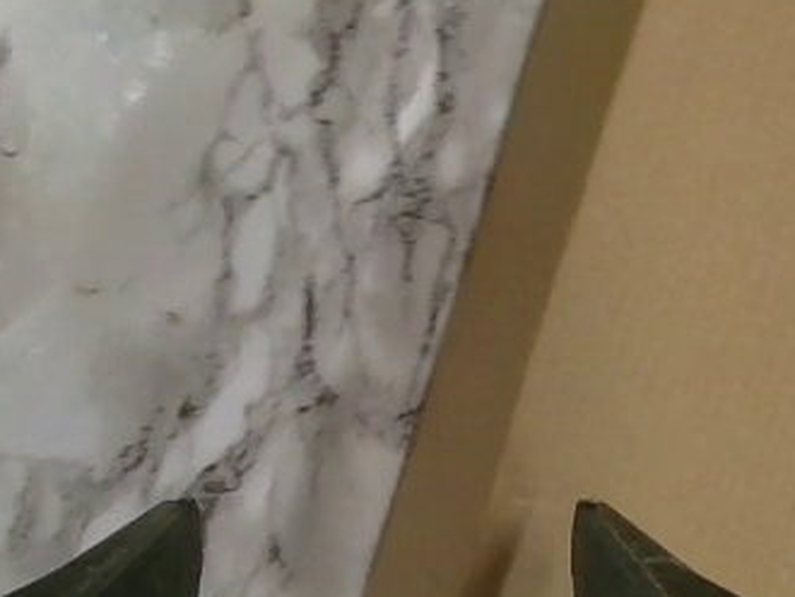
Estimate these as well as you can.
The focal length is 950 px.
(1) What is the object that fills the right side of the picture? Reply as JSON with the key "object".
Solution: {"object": "cardboard box"}
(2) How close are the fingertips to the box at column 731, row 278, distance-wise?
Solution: Measured at the fingertips, my distance to the box at column 731, row 278 is 0.079 metres.
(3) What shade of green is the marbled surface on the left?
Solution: The marbled surface isn't green; it is white and grey with dark veins.
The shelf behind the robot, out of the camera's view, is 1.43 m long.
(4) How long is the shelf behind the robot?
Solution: The shelf behind the robot is 1.43 m long.
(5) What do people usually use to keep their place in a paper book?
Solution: A bookmark
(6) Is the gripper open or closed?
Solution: It is open.
